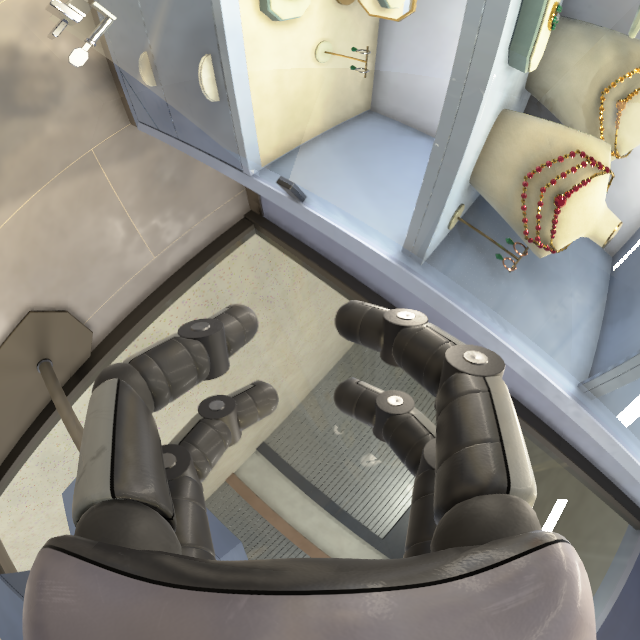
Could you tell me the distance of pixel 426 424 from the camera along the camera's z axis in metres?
0.110

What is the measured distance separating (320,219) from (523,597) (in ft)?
1.741

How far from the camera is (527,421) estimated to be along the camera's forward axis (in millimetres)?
1073

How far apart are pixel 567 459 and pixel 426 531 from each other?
1.488m

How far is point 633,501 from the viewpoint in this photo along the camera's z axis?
0.835 metres

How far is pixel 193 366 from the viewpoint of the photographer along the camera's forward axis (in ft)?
0.297

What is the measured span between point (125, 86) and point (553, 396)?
1.201 m

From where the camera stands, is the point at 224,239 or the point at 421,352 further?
the point at 224,239

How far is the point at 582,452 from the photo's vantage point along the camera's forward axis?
3.205ft

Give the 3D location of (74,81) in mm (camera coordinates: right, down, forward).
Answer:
(-698, -679, 538)

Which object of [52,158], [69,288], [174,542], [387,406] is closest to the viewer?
[174,542]

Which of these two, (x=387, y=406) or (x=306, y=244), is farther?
(x=306, y=244)

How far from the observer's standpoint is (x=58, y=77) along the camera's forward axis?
0.489 metres

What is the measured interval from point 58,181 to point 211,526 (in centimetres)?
116.4

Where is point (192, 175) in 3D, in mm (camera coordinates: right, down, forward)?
(-522, -591, 1151)

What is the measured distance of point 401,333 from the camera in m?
0.102

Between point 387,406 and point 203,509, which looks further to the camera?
point 387,406

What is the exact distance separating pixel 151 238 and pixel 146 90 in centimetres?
71.8

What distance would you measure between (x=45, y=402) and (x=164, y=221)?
3.346 feet

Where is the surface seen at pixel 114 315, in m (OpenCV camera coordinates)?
(-0.928, -0.020, 1.246)

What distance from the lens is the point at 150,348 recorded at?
8.7cm

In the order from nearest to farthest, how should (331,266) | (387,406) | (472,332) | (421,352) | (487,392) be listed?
(487,392) → (421,352) → (387,406) → (472,332) → (331,266)

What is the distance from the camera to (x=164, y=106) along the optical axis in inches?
22.34
